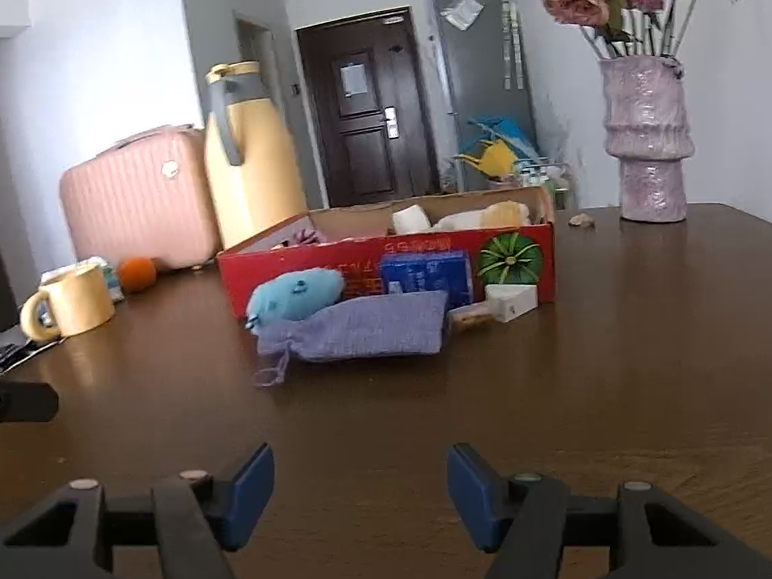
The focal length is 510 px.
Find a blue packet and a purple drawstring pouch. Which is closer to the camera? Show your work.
Blue packet: pixel (425, 270), depth ≈ 40.6 cm
Purple drawstring pouch: pixel (361, 328), depth ≈ 35.4 cm
Comparison: 35.4 < 40.6
Closer to the camera: purple drawstring pouch
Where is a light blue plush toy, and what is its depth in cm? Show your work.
Position in the image: (297, 294)
Endpoints: (246, 310), (344, 282)
Size in the image = √((344 - 246)² + (310 - 282)²) = 102 px
Real size ≈ 8.6 cm
Distance = focal length · real size / size in the image = 510 · 8.6 / 102 = 43.0 cm
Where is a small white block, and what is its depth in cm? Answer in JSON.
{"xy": [512, 303], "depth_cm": 39.2}
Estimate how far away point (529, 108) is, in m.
2.821
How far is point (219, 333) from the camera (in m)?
0.490
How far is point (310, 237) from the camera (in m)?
0.578
